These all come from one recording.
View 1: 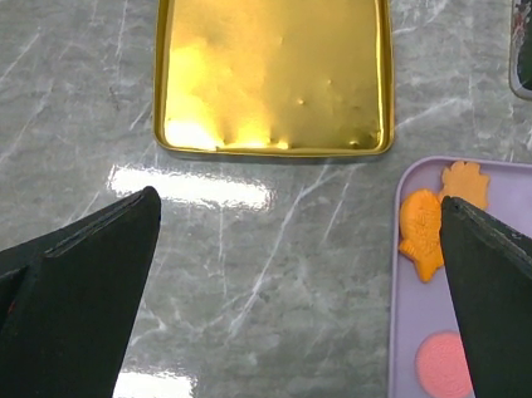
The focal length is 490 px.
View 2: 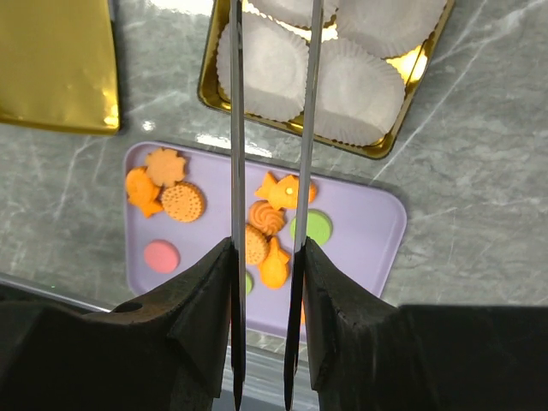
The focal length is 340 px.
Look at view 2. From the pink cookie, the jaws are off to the right as seen in the photo.
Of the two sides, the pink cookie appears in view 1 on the right.
